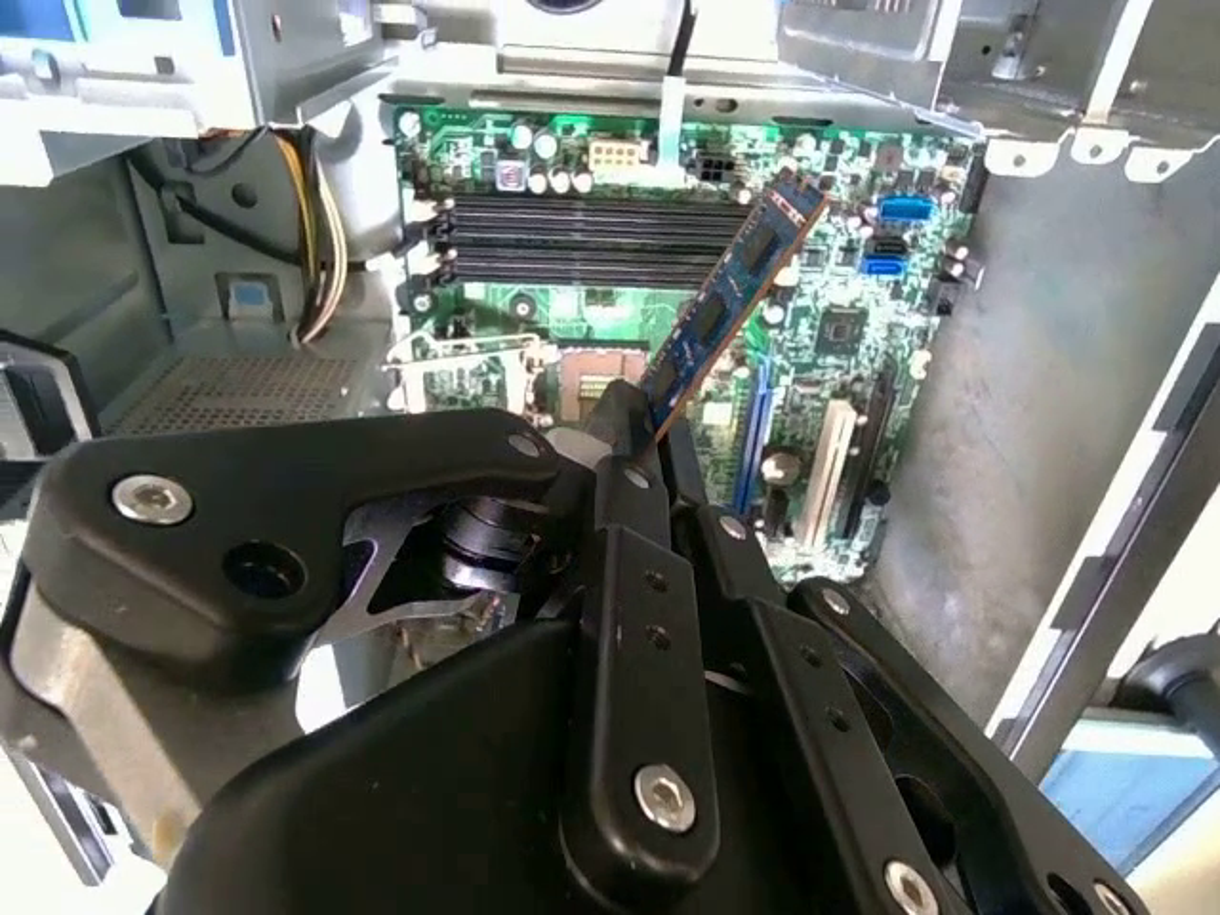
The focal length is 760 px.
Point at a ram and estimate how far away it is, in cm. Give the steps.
Location: (734, 307)
Endpoints: (650, 416), (799, 193)
Apparent span = √((799 - 650)² + (416 - 193)²) = 268 px
True span ≈ 5.0 cm
Distance from the camera = focal length · true span / apparent span = 760 · 5.0 / 268 = 14.2 cm
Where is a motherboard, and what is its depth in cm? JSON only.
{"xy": [839, 325], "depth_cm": 34.8}
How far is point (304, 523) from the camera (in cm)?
7.6
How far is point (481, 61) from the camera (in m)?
0.286
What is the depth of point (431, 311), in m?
0.331
